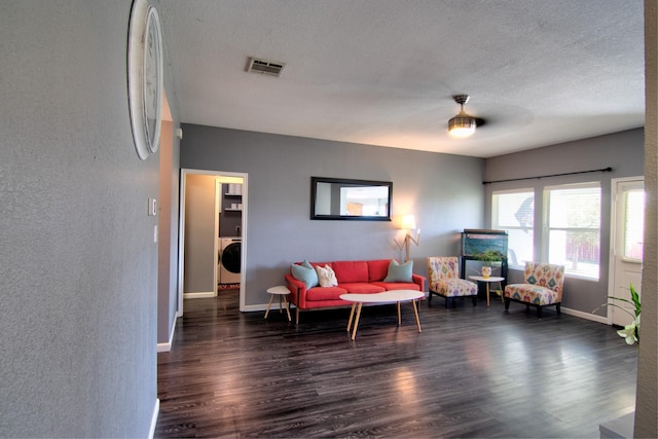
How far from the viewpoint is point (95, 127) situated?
892mm

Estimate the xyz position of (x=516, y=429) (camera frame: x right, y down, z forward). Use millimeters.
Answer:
(1263, 1412, 2209)

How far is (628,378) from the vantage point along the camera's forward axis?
297 centimetres

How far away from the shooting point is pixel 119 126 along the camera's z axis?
45.9 inches

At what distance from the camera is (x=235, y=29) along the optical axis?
231 centimetres

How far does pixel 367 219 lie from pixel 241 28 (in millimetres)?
3932

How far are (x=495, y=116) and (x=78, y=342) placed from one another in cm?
448

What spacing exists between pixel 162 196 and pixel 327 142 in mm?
2849

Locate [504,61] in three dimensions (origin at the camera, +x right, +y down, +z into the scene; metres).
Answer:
(1.42, -1.28, 2.66)

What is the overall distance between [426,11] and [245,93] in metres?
2.06

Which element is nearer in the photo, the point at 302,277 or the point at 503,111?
the point at 503,111

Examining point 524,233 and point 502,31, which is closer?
point 502,31

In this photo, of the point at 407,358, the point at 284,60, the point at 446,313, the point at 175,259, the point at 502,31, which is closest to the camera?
the point at 502,31

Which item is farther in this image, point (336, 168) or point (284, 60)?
point (336, 168)

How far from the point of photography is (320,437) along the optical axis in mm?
2096

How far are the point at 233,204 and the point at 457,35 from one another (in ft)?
18.6

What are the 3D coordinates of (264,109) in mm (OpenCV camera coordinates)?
(-778, -1331, 3971)

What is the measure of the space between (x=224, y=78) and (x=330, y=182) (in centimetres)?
267

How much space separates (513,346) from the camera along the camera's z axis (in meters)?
3.74

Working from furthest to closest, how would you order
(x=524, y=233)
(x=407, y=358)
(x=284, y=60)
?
(x=524, y=233)
(x=407, y=358)
(x=284, y=60)

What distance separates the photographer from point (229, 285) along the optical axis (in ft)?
22.1

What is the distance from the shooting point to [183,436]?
2078 millimetres

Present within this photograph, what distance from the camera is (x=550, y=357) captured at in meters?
3.47
